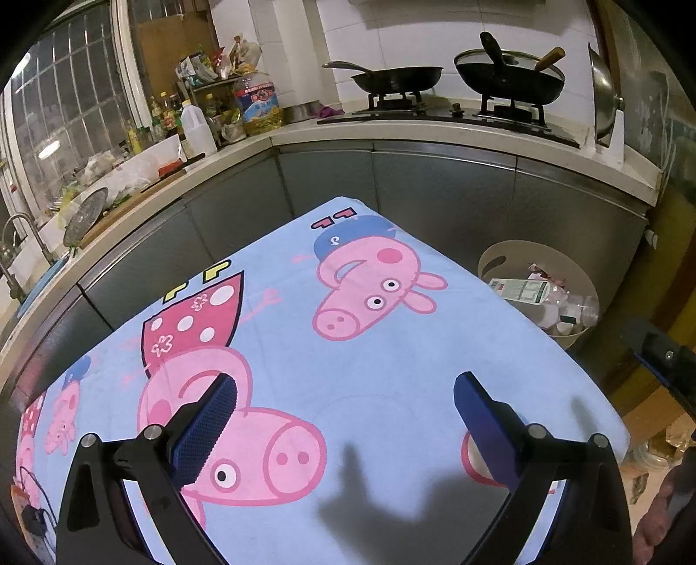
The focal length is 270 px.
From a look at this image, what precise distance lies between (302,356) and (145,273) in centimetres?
60.2

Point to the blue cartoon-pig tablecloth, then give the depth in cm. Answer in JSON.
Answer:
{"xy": [348, 370], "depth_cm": 25.4}

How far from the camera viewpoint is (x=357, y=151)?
0.66m

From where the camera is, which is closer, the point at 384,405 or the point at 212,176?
the point at 384,405

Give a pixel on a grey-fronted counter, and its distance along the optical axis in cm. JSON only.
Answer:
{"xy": [435, 135], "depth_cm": 50.0}

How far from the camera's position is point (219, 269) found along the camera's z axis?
41.7 cm

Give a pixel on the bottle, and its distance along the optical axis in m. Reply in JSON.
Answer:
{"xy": [540, 300], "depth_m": 0.291}

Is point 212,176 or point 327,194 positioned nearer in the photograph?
point 212,176

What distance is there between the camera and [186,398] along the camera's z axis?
25.3 cm

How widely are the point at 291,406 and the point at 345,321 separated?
0.360 ft

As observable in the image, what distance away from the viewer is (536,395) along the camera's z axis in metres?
0.19

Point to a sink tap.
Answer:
(30, 220)

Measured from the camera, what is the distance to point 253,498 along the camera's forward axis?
176 millimetres

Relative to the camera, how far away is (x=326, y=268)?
360 mm

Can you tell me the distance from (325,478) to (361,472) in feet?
0.10

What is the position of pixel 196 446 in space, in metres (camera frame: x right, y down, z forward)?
(-0.051, 0.051, 0.071)

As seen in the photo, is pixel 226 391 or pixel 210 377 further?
pixel 210 377

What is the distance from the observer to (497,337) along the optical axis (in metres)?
0.24

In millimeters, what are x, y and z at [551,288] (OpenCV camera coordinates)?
(293, -14, 292)

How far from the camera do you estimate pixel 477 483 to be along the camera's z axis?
0.16 metres

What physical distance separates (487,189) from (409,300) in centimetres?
42.7
